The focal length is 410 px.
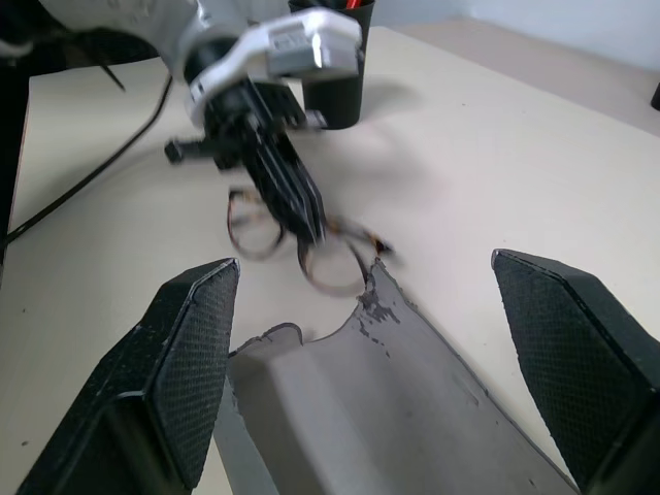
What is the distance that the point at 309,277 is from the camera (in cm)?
27.1

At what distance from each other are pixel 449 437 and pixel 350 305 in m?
0.092

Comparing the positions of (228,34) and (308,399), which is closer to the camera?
(308,399)

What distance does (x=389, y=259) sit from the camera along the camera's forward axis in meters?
0.280

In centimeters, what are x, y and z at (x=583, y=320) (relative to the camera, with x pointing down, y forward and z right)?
(1.2, 6.7, 4.3)

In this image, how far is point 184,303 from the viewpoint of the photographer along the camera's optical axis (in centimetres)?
7.2

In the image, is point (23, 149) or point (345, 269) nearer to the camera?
point (345, 269)

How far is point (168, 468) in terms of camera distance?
0.064m

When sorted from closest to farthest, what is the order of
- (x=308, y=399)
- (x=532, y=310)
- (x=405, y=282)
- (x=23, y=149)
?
(x=532, y=310) < (x=308, y=399) < (x=405, y=282) < (x=23, y=149)

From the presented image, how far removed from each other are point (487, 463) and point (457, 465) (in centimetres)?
1.3

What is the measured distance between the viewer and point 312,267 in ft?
0.910

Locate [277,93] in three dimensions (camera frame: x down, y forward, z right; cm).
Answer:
(-9.9, 26.3, -3.0)

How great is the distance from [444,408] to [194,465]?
0.158 m

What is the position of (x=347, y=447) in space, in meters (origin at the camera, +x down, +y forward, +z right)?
(0.093, 0.189, 0.010)

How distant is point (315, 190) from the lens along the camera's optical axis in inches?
9.89

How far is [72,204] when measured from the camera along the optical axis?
337mm

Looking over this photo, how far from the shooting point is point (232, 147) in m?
0.253

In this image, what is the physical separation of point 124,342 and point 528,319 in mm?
78

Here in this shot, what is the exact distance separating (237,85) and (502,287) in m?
0.210

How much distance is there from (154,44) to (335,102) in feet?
0.605

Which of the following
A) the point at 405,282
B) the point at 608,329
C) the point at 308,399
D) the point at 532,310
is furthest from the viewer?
the point at 405,282

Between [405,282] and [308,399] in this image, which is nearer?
[308,399]

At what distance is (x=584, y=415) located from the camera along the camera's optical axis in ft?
0.221
